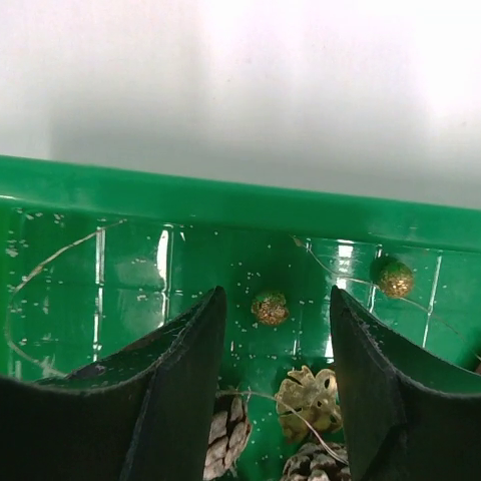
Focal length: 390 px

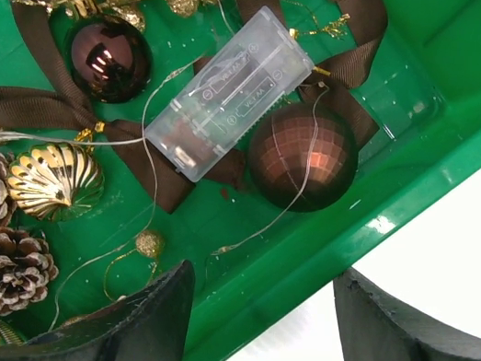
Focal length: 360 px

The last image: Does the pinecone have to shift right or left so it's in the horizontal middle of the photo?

right

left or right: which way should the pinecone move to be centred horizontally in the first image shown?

left

